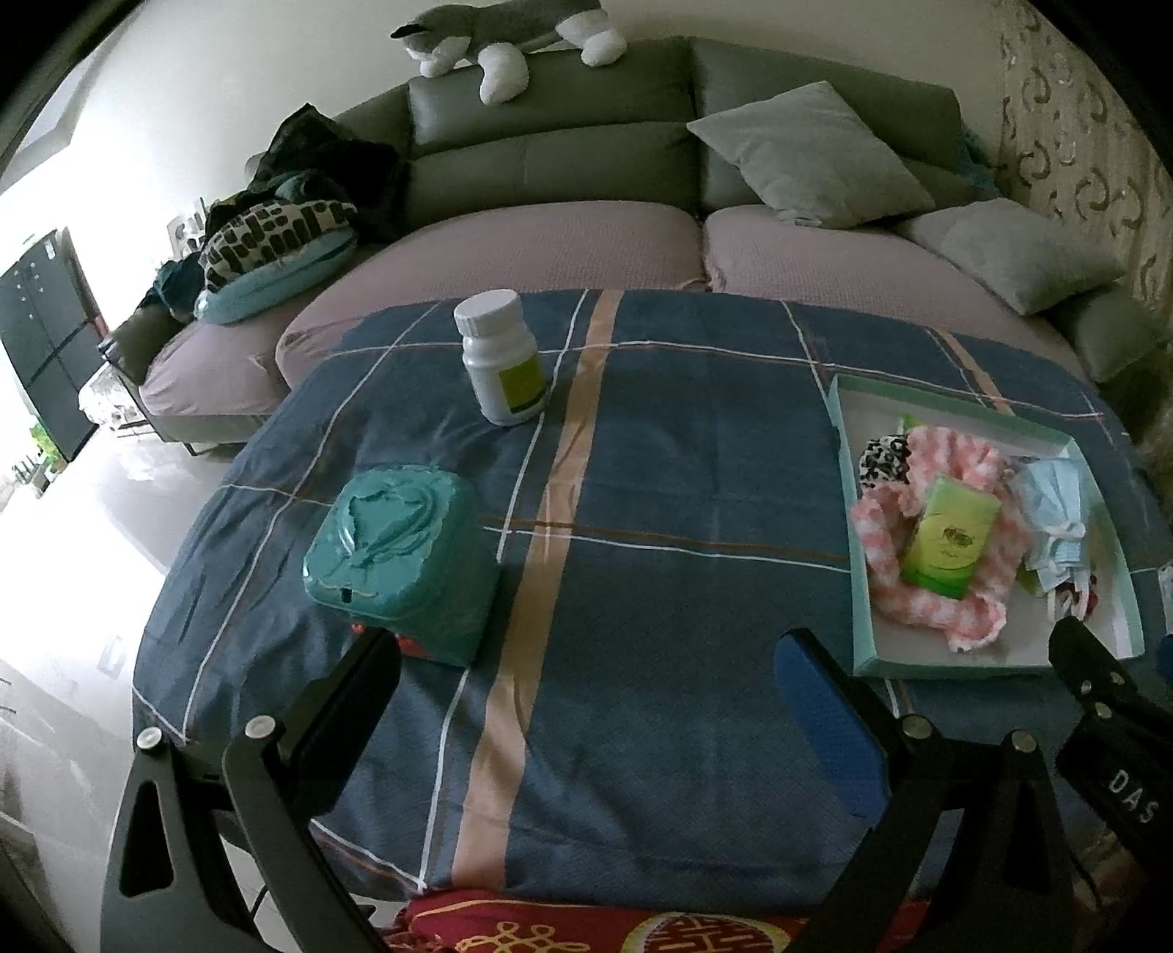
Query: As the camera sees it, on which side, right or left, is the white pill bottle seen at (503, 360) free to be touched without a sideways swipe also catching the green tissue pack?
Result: Left.
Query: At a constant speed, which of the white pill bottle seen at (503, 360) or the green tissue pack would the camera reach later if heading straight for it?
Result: The white pill bottle.
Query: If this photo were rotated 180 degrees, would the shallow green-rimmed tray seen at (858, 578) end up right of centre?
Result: No.
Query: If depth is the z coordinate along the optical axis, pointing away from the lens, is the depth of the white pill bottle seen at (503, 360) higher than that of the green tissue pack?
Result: Yes.
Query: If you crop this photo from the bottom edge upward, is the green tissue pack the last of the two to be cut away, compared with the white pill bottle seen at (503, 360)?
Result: No.
